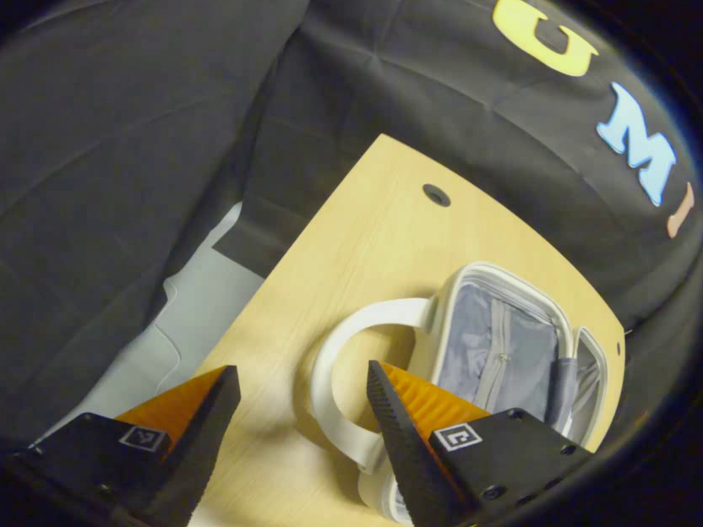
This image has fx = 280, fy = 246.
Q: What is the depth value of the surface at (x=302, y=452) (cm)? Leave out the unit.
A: 17.1
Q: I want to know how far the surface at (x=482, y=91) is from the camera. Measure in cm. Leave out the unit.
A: 53.5
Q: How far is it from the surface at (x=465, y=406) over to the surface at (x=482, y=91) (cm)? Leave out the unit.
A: 81.0
